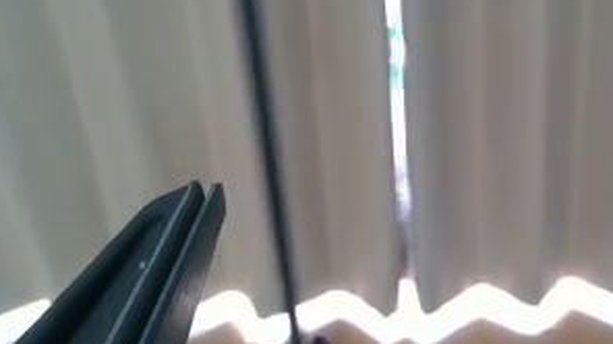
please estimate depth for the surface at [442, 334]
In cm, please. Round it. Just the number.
112
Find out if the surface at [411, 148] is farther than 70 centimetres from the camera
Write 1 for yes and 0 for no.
1
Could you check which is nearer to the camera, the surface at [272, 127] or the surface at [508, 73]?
surface at [272, 127]
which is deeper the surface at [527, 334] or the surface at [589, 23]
surface at [527, 334]
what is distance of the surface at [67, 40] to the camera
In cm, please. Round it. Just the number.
106
